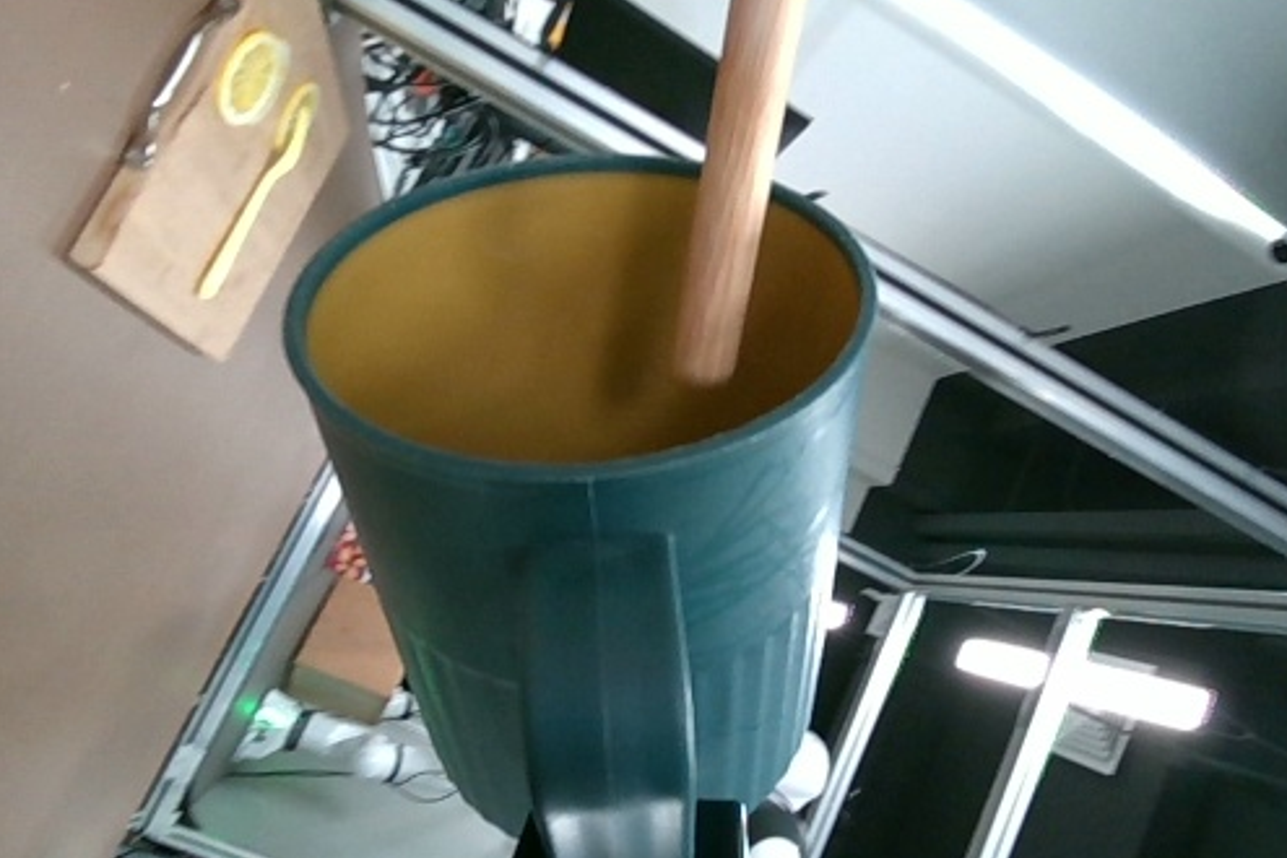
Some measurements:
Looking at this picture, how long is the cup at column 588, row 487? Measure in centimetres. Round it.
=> approximately 11 centimetres
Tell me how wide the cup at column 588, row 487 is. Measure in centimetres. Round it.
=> approximately 7 centimetres
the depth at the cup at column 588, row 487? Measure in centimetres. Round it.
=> approximately 11 centimetres
